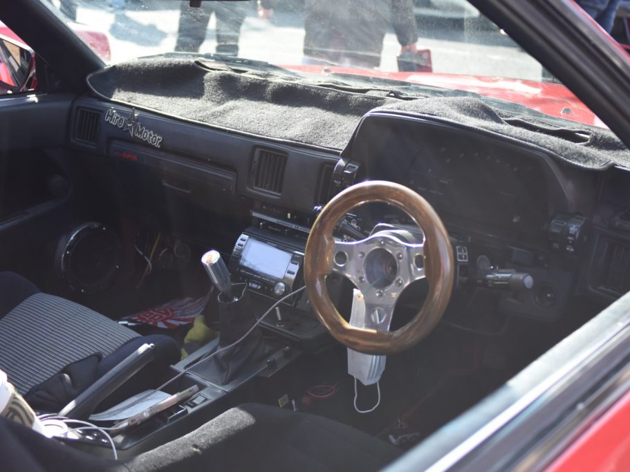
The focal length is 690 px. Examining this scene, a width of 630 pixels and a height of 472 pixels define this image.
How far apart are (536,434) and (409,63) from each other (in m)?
2.59

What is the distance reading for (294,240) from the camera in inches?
105

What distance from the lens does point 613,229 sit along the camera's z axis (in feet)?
6.51

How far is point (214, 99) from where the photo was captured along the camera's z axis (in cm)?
305

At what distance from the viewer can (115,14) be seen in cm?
338

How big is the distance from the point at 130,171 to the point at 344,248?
1786 millimetres

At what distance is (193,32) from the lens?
3.55 m

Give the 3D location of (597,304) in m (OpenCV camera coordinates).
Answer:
(0.85, 0.21, 2.10)

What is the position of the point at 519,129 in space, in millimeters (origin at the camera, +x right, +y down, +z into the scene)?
(633, -329, 2142)

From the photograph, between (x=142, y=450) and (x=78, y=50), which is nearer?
(x=142, y=450)

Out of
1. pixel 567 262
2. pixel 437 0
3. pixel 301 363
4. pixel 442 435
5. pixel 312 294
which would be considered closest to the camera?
pixel 442 435

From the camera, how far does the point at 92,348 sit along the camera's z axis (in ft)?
7.35

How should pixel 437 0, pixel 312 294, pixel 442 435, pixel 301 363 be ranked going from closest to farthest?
pixel 442 435
pixel 312 294
pixel 301 363
pixel 437 0

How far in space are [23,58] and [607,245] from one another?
2.66 meters

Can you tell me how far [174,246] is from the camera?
137 inches

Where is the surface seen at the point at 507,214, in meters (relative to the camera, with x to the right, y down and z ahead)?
(0.61, -0.07, 2.19)

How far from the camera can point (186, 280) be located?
3555 millimetres

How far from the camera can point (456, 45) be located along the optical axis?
11.4 ft

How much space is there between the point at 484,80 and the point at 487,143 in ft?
4.51

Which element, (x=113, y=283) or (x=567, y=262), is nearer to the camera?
(x=567, y=262)

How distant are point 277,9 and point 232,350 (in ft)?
5.62

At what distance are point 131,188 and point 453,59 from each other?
1.79 metres

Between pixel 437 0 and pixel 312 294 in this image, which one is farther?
pixel 437 0
